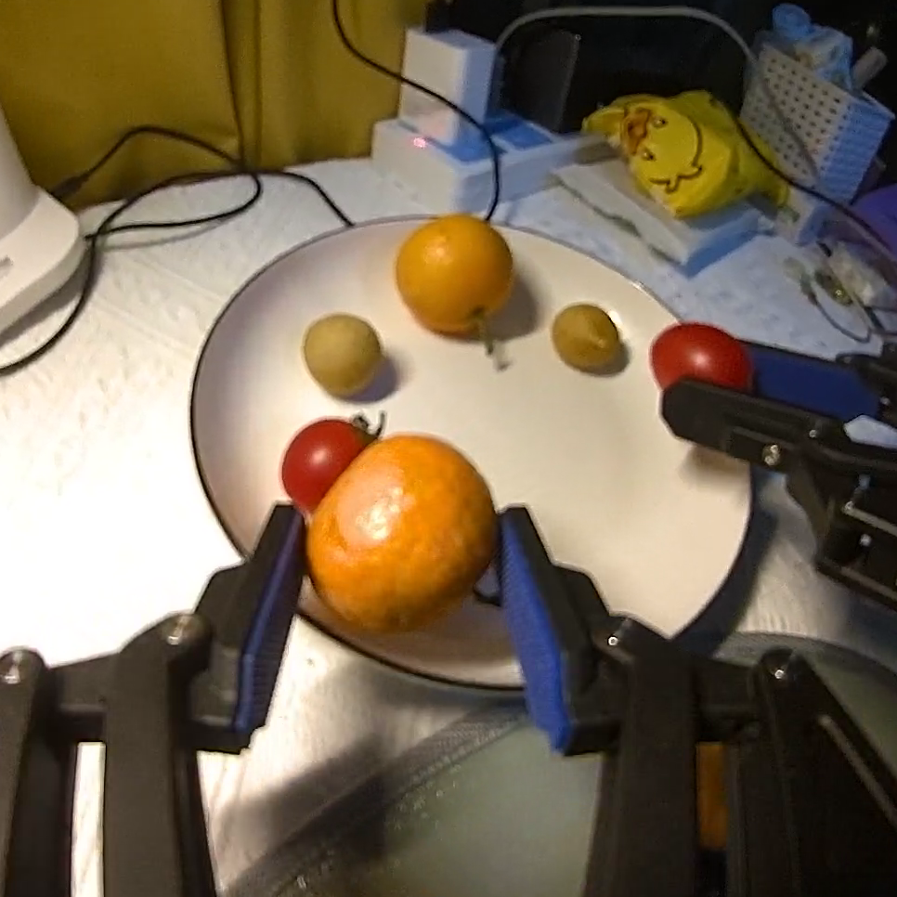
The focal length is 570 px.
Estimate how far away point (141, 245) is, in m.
0.243
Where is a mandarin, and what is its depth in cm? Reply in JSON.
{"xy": [403, 529], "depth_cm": 10.4}
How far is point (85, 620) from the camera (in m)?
0.130
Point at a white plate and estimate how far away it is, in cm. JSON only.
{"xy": [651, 513], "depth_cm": 16.9}
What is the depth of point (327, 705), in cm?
12.8
